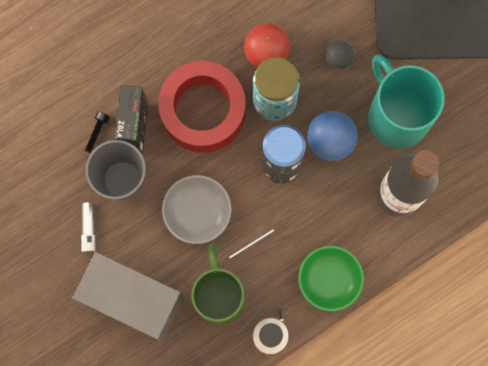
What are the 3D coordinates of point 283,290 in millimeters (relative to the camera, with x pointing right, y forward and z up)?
(52, 1440, -143)

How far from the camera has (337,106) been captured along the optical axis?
1482mm

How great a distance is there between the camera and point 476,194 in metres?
1.459

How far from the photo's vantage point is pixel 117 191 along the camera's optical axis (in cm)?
146.0

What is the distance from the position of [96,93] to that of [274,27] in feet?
0.857

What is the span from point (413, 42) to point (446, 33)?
0.047 m

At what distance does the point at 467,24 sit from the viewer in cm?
149.0

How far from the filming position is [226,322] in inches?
54.87

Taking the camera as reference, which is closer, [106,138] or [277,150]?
[277,150]

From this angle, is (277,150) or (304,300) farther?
(304,300)

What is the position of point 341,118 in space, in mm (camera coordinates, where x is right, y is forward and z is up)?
(129, 1418, 85)

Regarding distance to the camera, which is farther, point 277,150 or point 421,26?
point 421,26

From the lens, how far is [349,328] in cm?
207.3

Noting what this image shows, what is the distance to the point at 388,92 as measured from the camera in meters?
1.481

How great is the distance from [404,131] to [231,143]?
24.5 centimetres

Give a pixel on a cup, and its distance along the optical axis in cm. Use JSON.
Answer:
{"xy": [116, 170], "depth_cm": 146.5}

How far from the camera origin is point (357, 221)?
1.455 meters

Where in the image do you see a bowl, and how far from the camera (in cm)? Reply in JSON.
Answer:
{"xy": [331, 278], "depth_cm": 143.8}

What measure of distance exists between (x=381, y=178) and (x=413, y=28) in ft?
0.703
